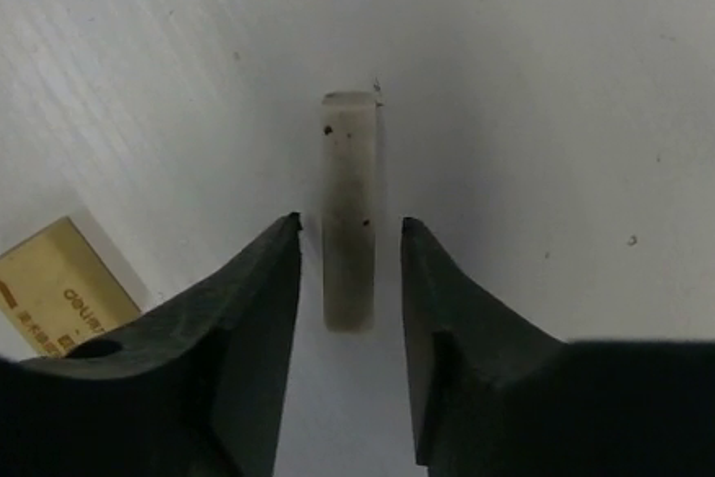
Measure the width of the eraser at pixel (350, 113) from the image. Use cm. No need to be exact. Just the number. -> 1
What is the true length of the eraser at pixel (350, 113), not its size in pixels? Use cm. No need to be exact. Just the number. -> 5
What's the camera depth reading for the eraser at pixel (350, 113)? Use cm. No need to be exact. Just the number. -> 13
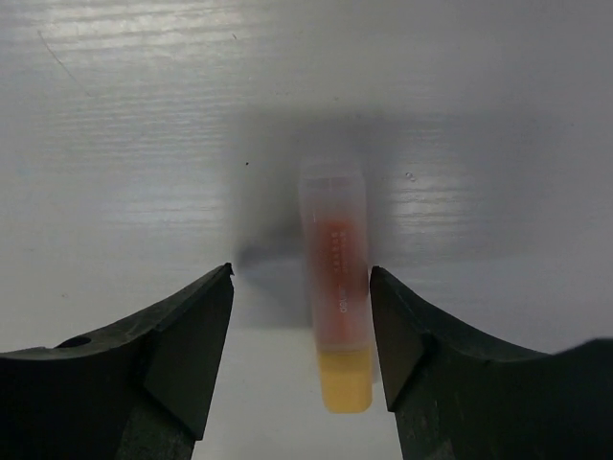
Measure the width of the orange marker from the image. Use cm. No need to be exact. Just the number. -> 2
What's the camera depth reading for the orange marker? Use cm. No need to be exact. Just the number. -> 13
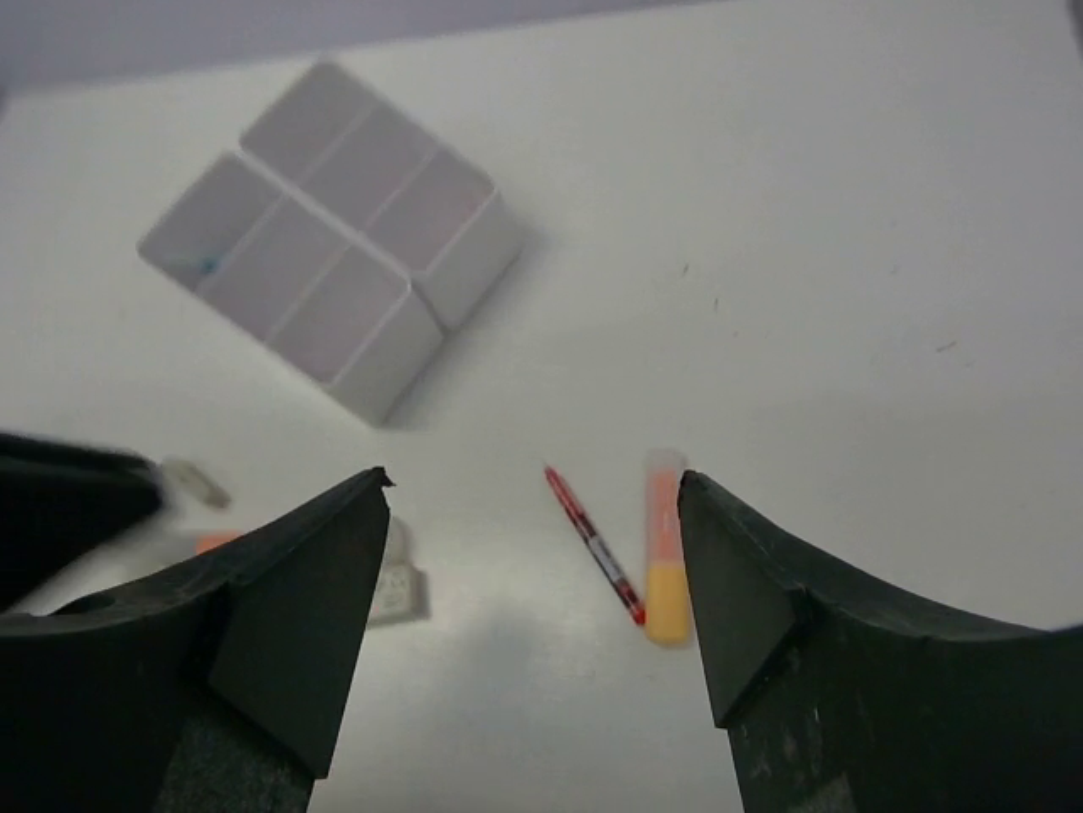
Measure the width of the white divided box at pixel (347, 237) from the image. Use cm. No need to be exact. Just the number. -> 19
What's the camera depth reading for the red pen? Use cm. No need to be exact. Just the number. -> 43
